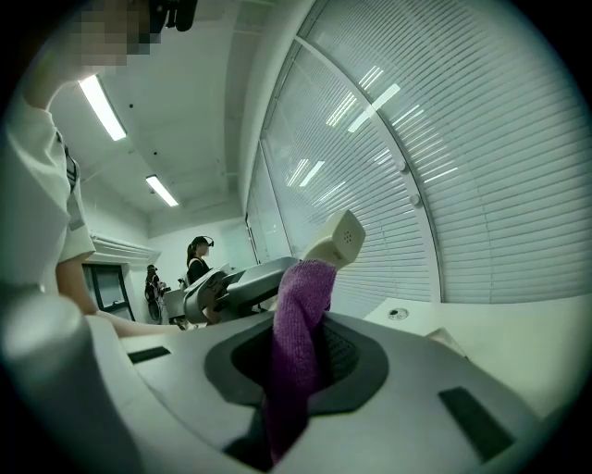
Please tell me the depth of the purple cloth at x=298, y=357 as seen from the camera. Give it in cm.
6.2
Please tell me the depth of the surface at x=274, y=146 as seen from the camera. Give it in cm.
119.0
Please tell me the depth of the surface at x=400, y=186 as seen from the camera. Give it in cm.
37.5
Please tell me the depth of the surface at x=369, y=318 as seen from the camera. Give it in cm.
39.9
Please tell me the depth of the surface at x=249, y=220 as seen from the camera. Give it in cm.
359.0
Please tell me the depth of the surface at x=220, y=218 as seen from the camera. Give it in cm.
406.9
